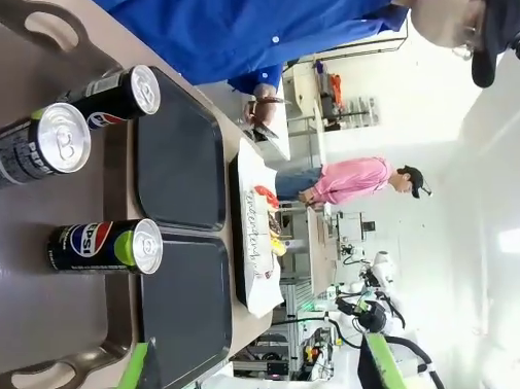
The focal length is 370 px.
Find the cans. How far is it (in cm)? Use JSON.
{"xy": [102, 248], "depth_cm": 32.0}
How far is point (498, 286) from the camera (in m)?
2.748
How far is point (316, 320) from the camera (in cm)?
266.0
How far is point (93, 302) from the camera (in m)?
0.417
